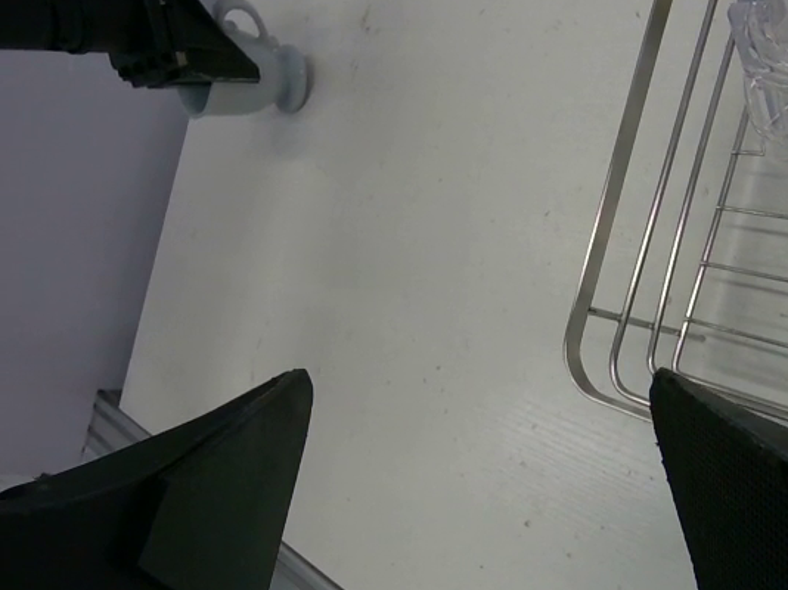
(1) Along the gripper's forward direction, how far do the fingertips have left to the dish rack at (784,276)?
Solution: 0.113m
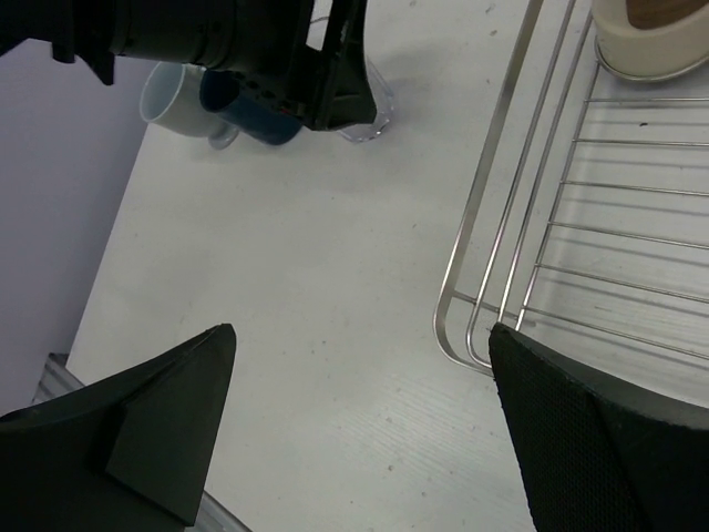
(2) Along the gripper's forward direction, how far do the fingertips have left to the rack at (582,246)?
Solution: 0.122m
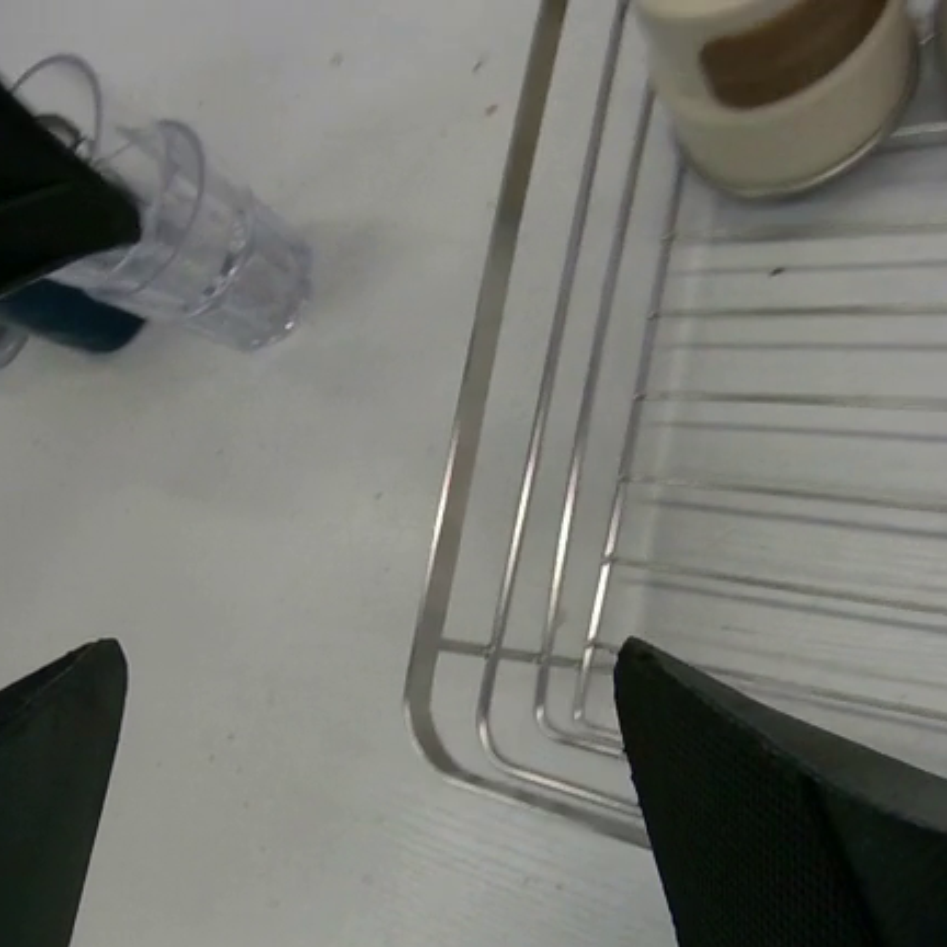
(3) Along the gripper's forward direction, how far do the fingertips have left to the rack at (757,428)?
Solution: 0.140m
